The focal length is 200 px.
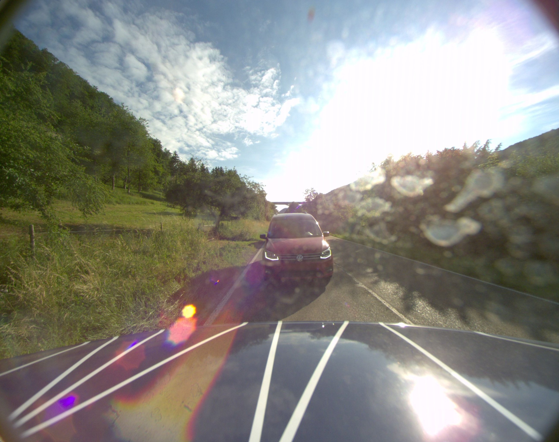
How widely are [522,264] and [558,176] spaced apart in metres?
3.31

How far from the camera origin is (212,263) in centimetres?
674

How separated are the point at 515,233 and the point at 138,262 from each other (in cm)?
1376

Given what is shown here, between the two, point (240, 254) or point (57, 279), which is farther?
point (240, 254)

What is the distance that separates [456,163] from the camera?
12554mm

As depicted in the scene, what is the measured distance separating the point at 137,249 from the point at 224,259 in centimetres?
294

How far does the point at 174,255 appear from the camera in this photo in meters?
7.65

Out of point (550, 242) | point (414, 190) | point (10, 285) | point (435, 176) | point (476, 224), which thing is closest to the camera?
point (10, 285)

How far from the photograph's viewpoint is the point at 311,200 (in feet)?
214

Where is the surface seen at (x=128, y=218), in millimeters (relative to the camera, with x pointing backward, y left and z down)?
(-21303, 16511, -482)

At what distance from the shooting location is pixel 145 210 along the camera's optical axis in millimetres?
29134

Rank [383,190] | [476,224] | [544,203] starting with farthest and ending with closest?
[383,190]
[476,224]
[544,203]

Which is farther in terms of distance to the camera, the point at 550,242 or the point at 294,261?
the point at 550,242

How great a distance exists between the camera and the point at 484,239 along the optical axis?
931 centimetres

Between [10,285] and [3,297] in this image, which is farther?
[10,285]

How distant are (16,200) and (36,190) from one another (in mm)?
1889

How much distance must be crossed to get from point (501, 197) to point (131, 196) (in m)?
44.4

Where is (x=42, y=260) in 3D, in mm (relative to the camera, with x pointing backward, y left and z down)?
(-3948, 4796, 746)

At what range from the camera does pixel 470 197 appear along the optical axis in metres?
9.15

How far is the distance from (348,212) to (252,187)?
12957 millimetres

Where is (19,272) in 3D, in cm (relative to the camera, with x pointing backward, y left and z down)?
(-360, 479, 89)

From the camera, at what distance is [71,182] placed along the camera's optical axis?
6.98 m

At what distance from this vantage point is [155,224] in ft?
68.8
